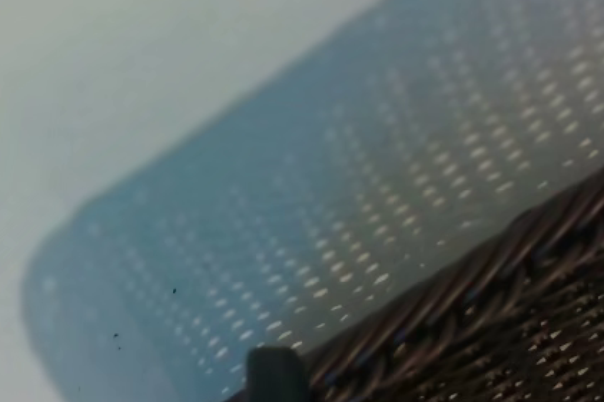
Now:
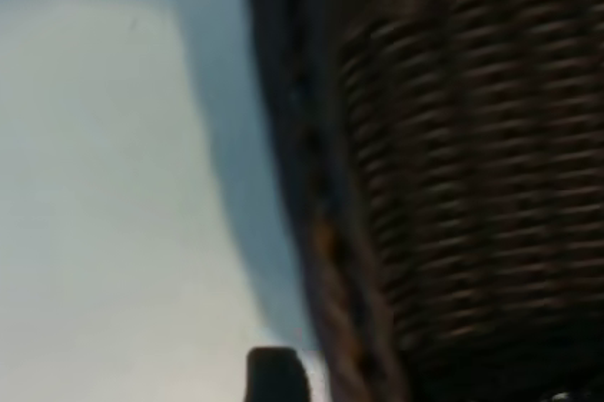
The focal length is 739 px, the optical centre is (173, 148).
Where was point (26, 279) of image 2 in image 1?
out of view
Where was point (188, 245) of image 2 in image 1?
out of view
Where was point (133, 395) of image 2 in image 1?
out of view
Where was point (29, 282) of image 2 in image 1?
out of view
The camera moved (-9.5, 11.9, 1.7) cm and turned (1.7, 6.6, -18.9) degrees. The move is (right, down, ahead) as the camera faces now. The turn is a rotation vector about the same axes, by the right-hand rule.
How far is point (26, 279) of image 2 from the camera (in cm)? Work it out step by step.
Same point in image 1: out of view, so can't triangulate
Estimated depth ≈ 25.3 cm
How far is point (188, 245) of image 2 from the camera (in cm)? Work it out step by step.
Same point in image 1: out of view, so can't triangulate
Estimated depth ≈ 25.4 cm
